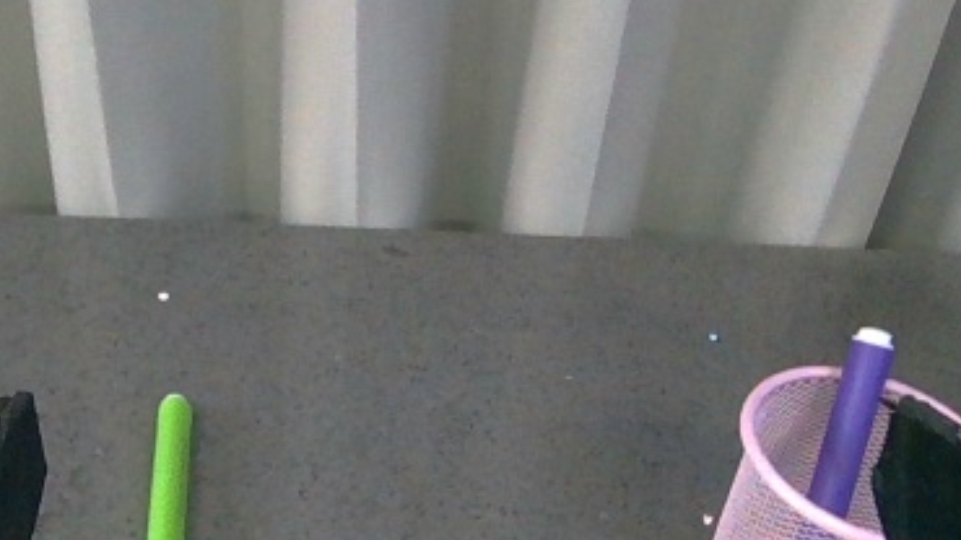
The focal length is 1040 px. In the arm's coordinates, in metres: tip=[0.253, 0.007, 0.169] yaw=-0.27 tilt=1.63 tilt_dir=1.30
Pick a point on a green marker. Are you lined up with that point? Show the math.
Green marker: at (167, 499)
Spot straight below the gripper: below the picture
Error right in the picture ≈ -0.082 m
Error up in the picture ≈ 0.266 m
Picture right, in the arm's axes = (cos(yaw), sin(yaw)) = (cos(-0.27), sin(-0.27)) = (0.964, -0.267)
Picture up, in the arm's axes = (-sin(yaw), cos(yaw)) = (0.267, 0.964)
Move = error right × picture right + error up × picture up = -0.082 × (0.964, -0.267) + 0.266 × (0.267, 0.964) = (-0.008, 0.278) m
New position = tip + move = (0.253, 0.007) + (-0.008, 0.278) = (0.245, 0.285) m
Length of the move = √((-0.008)² + 0.278²) = 0.278 m
Lined up (within 0.02 m)? 0.278 ≥ 0.02, so no
